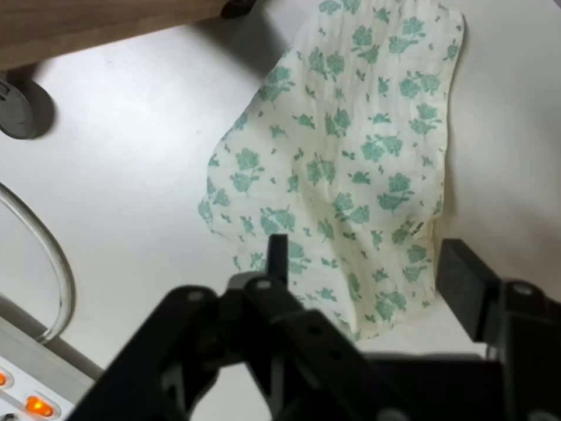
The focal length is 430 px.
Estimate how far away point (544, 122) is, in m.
0.30
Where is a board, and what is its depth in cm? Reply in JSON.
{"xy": [59, 30], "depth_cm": 14.6}
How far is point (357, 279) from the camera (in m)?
0.30
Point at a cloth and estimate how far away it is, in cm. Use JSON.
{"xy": [345, 147], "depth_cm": 30.4}
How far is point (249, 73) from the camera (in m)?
0.30
